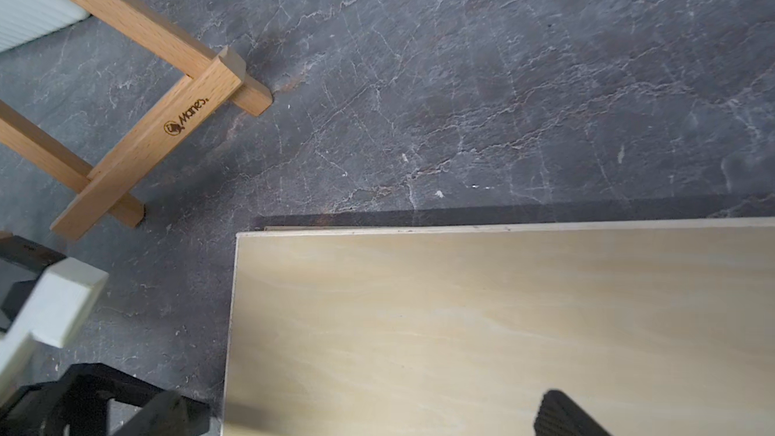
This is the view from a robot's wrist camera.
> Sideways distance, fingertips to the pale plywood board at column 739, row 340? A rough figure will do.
Right by 15 centimeters.
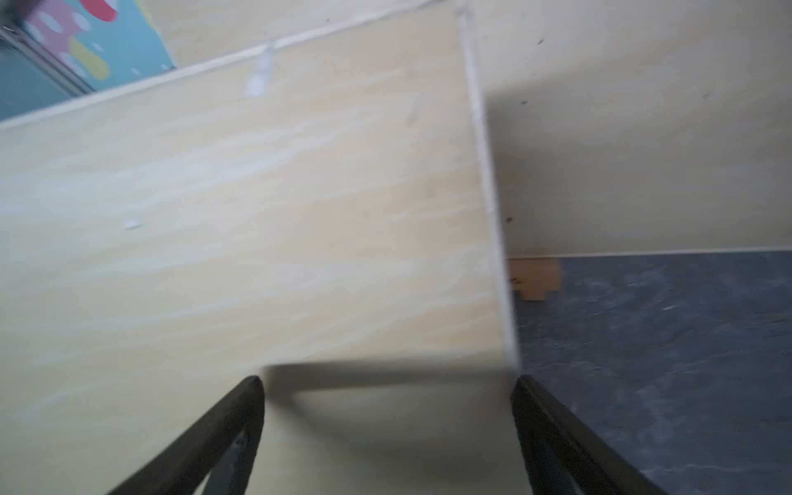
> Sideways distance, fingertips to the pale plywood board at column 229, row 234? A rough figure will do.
Left by 6 centimeters.
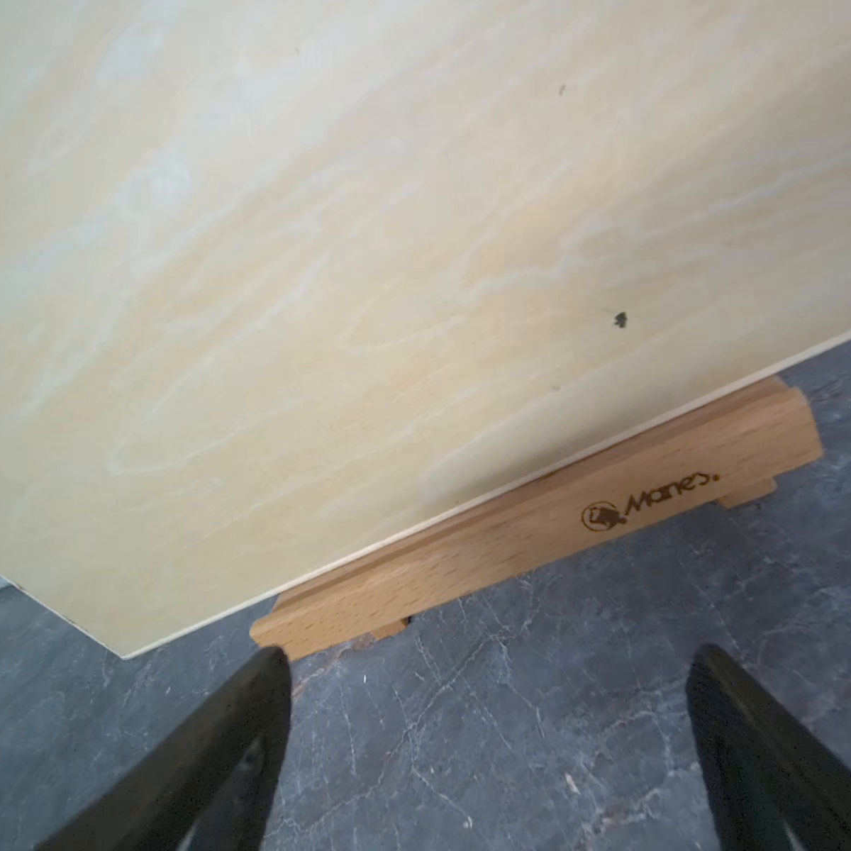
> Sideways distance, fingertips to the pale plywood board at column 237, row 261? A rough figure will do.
Left by 7 centimeters.
